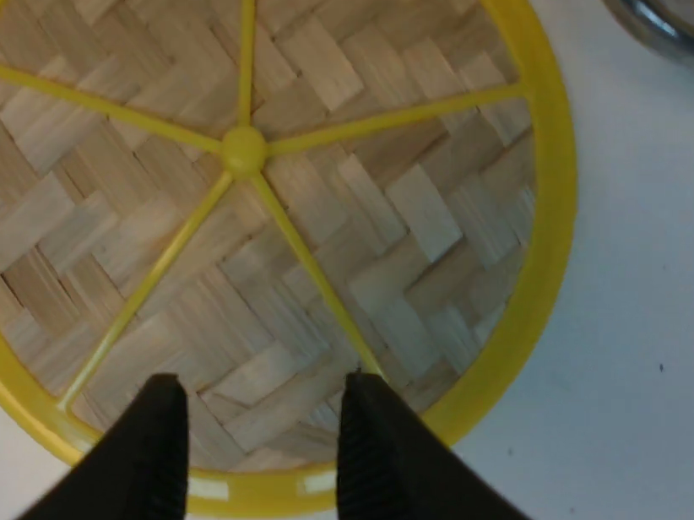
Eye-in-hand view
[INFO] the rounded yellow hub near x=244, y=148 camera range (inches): 9.0
